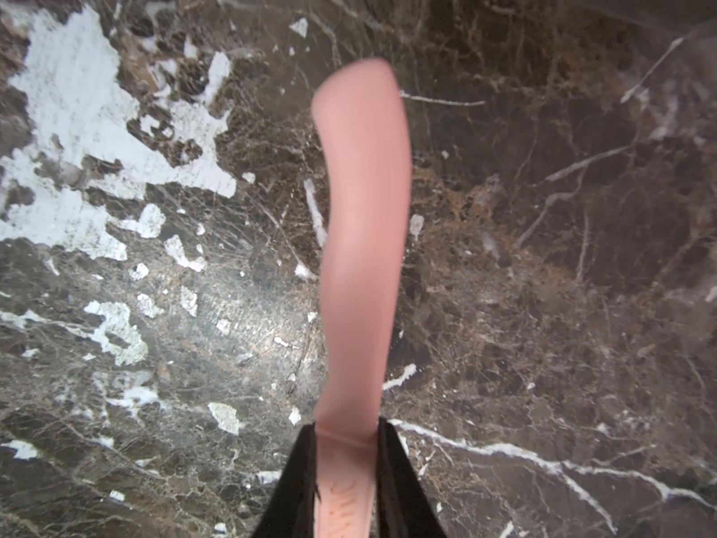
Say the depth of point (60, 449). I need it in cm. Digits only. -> 16.0
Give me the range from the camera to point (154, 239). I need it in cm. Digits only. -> 13.9
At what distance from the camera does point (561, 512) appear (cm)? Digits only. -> 22.9
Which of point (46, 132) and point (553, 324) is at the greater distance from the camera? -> point (553, 324)
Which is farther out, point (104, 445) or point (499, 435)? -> point (499, 435)
